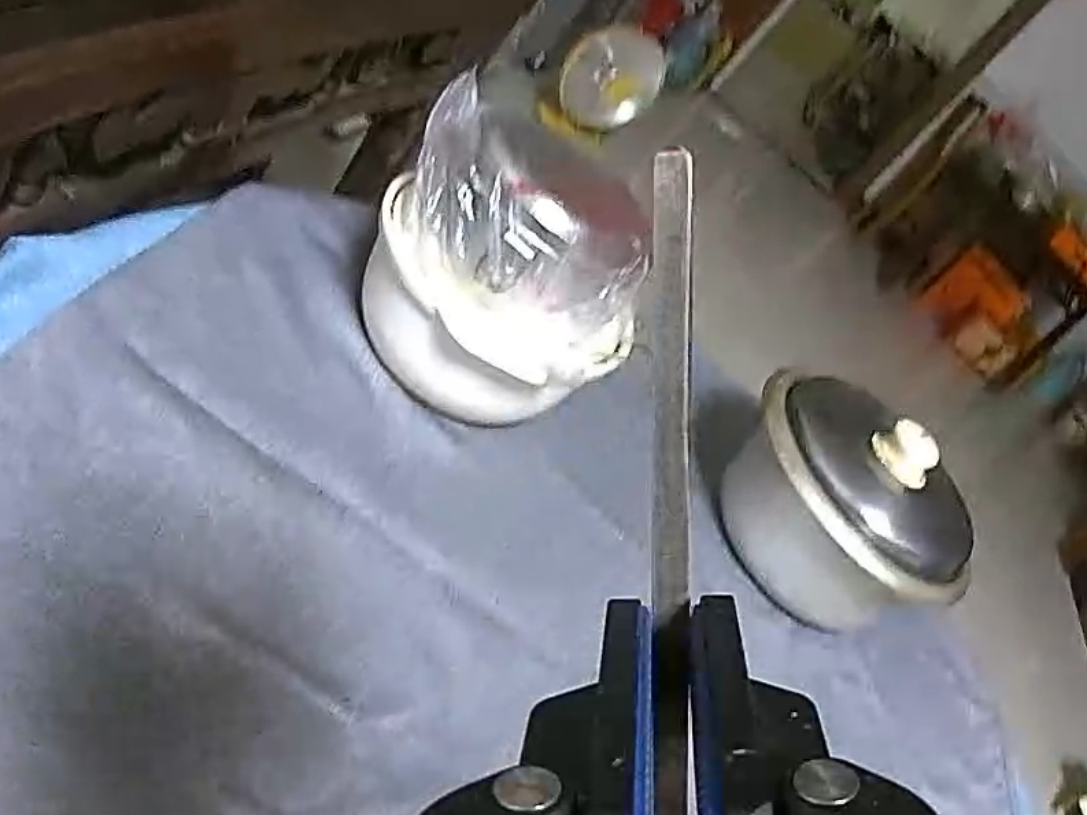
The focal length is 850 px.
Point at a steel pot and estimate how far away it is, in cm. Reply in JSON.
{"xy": [843, 514], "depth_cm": 56.4}
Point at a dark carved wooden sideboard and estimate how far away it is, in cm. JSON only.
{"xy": [89, 13], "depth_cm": 29.5}
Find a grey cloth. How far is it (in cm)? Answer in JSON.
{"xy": [173, 593], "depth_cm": 32.6}
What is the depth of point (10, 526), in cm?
28.4
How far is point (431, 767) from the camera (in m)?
0.357
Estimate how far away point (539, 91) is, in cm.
273.3
